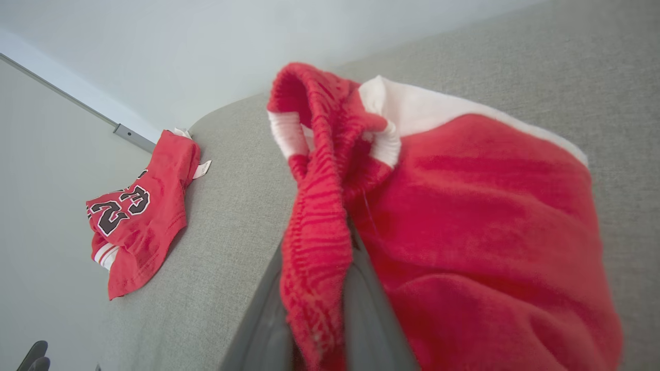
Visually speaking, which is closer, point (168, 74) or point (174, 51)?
point (174, 51)

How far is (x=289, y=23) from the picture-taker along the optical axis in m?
0.429

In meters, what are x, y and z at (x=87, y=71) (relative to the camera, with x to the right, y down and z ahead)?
(-0.676, -0.317, 0.670)

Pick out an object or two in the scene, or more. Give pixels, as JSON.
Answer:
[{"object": "cloth", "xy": [490, 232]}]

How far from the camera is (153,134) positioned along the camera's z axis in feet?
3.039

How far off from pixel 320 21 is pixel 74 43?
0.636m

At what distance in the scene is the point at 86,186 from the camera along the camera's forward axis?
867mm

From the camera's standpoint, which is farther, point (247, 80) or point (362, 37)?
point (247, 80)

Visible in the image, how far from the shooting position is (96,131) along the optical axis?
35.26 inches

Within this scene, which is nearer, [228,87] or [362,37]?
[362,37]

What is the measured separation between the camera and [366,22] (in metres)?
0.400

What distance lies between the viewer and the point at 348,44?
17.22 inches

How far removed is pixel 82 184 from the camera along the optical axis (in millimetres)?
858

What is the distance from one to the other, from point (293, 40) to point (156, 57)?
35.5cm

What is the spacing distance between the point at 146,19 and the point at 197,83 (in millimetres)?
163

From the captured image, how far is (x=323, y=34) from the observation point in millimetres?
434

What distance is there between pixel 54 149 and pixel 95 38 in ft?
1.604

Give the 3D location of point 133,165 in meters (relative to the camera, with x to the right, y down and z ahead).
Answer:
(-0.794, -0.080, 1.003)
